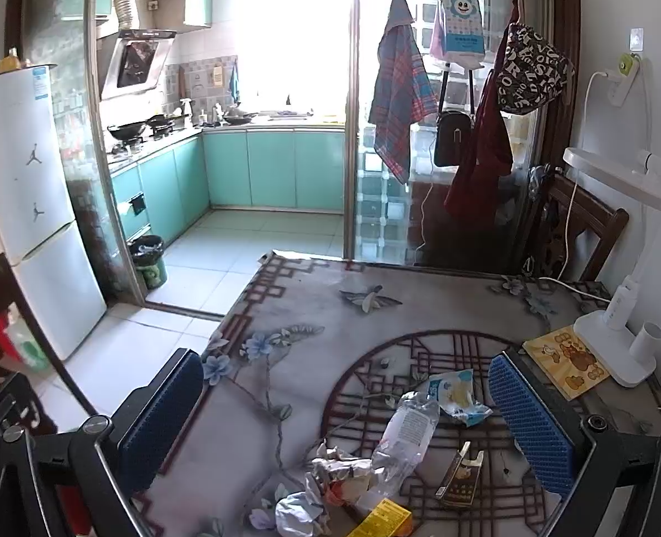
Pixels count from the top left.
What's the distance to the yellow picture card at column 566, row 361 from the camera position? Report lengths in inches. 19.8 in
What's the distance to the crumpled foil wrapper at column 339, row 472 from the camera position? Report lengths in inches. 12.3 in
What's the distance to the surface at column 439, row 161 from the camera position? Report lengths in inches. 42.1 in
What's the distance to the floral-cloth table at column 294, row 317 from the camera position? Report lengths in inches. 25.5 in
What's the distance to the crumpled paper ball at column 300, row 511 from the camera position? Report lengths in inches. 11.8 in
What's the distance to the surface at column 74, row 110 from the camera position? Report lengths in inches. 48.8 in
